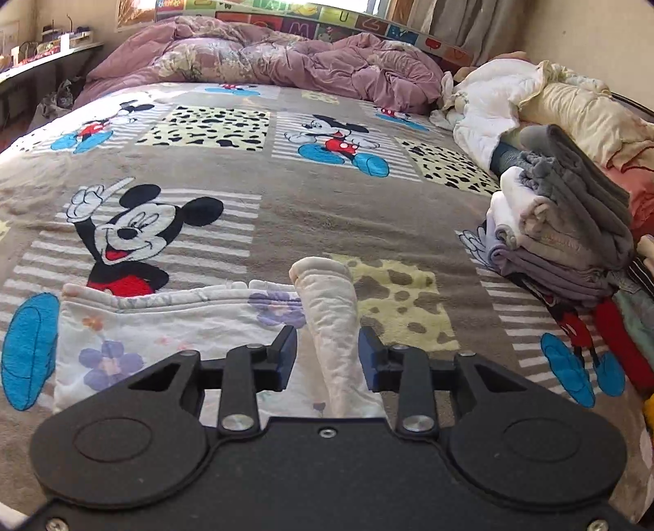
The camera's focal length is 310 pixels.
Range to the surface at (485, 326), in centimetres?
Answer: 32.5 centimetres.
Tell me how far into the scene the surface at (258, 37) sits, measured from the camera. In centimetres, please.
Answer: 109.7 centimetres.
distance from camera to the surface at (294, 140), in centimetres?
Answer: 61.0 centimetres.
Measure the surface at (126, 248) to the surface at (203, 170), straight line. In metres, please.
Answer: 0.207 metres.
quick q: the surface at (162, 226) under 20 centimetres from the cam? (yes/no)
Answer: No.
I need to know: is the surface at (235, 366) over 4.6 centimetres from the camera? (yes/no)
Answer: Yes.
